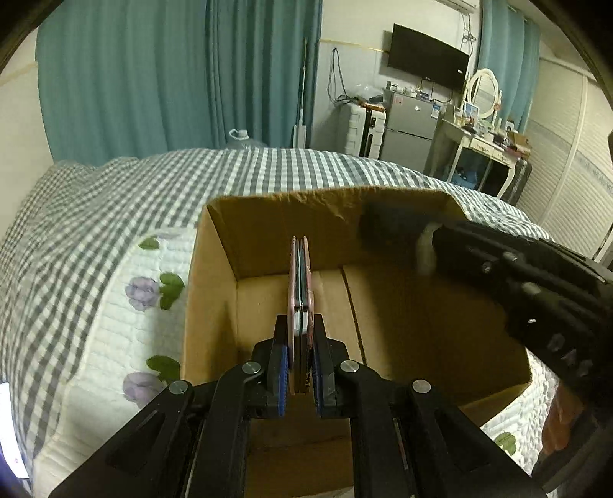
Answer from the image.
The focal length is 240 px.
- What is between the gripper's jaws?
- A thin, flat pinkish object, seen edge-on
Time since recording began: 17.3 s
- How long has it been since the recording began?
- It has been 17.3 s since the recording began.
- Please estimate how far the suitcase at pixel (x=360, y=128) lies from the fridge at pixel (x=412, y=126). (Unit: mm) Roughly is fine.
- Just about 414mm.
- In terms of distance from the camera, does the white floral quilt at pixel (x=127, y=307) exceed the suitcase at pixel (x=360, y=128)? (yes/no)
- no
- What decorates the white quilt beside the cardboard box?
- Purple flowers and green leaves
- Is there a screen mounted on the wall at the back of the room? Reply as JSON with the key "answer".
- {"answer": "yes"}
